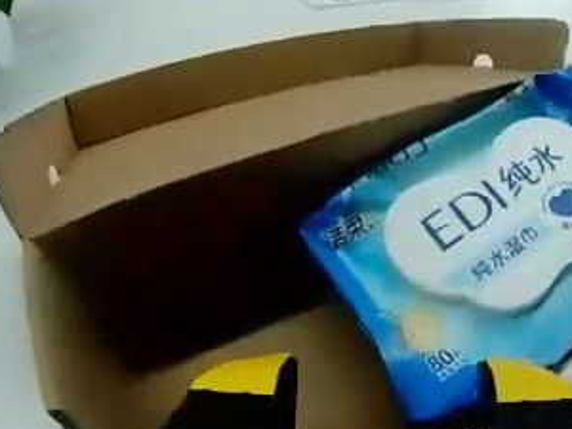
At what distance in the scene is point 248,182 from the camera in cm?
15.5

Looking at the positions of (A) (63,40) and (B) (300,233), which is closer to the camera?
(B) (300,233)

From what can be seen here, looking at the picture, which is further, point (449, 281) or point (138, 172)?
point (138, 172)

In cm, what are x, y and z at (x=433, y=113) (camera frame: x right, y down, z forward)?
(6.7, -4.7, 17.2)

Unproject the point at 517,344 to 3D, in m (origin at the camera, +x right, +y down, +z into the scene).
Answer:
(0.083, 0.051, 0.127)

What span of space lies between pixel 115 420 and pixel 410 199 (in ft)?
0.499

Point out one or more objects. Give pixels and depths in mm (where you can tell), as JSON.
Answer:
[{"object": "wipes pack", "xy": [504, 231], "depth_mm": 146}, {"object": "box", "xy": [199, 155]}]

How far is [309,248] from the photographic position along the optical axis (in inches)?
6.66

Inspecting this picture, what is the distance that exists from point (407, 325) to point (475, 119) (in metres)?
0.103

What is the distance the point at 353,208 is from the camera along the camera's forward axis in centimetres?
17.0

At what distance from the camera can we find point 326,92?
25.3 centimetres

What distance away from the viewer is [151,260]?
159 mm

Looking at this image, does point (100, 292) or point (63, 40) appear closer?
point (100, 292)

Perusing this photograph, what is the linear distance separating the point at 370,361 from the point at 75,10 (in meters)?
0.564

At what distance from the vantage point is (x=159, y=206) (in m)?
0.145

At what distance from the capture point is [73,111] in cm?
24.7

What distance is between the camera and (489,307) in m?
0.135

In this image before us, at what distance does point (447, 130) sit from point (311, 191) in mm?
69
